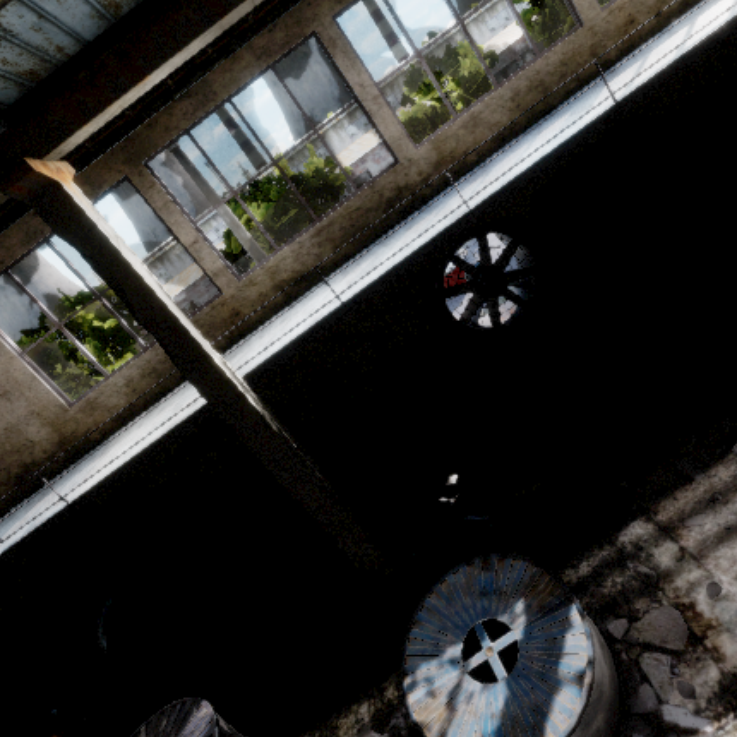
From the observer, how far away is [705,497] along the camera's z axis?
6878mm

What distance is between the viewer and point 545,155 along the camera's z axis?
775 centimetres

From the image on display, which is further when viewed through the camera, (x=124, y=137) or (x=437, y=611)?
(x=124, y=137)

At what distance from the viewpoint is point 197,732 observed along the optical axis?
6377 mm

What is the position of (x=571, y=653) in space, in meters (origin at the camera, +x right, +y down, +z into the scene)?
(1.91, 2.66, 5.37)

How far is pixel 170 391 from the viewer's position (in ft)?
35.2

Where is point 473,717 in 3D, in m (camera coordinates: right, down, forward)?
(1.00, 3.30, 5.48)

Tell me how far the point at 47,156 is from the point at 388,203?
5635 mm

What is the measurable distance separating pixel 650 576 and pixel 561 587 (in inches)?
56.6

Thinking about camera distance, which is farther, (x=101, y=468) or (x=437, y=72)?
(x=437, y=72)

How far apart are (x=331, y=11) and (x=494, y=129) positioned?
3518 mm

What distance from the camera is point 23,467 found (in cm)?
1082

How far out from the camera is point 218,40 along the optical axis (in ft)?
28.7

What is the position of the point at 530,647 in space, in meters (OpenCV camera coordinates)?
(1.60, 2.72, 5.63)

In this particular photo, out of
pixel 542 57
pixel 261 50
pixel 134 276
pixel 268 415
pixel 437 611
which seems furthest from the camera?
pixel 542 57

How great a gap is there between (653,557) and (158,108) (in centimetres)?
986

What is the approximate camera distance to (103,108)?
20.7ft

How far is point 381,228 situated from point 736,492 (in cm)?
683

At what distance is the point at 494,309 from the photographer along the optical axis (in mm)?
11069

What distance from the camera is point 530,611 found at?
5879 mm

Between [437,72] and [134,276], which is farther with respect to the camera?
[437,72]

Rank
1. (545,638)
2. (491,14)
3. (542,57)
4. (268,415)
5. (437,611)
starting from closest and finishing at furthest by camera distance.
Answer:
1. (545,638)
2. (437,611)
3. (268,415)
4. (542,57)
5. (491,14)

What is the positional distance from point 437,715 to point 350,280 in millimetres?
5984
